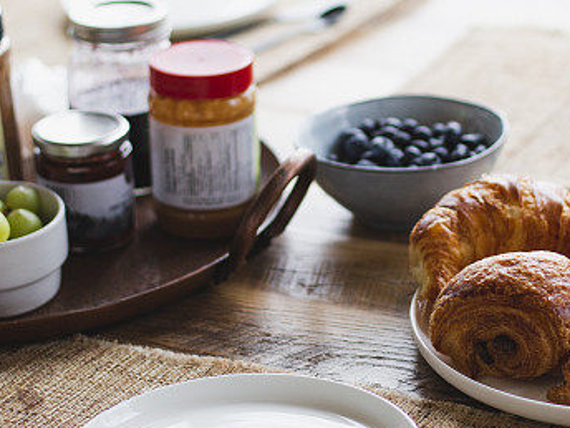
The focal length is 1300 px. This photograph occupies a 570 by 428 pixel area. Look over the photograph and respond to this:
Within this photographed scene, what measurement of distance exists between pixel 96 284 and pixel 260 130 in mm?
378

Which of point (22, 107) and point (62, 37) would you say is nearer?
point (22, 107)

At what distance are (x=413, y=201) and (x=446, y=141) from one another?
0.25ft

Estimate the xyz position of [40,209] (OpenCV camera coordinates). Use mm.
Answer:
(-191, -3, 1016)

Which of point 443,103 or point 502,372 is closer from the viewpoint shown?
point 502,372

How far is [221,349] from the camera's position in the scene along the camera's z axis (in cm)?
98

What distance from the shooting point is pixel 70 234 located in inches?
42.6

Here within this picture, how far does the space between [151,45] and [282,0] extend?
0.60 meters

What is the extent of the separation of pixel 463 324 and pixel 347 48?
0.75m

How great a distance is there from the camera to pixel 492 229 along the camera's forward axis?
96cm

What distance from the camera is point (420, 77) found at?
1.48 meters

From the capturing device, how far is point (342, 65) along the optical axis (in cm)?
153

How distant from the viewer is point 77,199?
1.06 metres

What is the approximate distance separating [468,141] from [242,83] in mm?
225

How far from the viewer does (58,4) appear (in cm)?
175

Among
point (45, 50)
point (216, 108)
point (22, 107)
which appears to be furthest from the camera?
point (45, 50)

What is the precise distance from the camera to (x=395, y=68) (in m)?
1.51

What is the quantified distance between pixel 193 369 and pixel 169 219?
203 millimetres

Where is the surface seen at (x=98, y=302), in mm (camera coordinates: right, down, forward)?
(-145, 69, 1013)

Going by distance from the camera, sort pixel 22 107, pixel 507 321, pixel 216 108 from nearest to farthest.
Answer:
pixel 507 321
pixel 216 108
pixel 22 107

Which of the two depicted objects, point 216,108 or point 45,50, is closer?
point 216,108

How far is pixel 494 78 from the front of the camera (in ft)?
4.80

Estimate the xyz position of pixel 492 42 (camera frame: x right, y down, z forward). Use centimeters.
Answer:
(25, -21, 156)
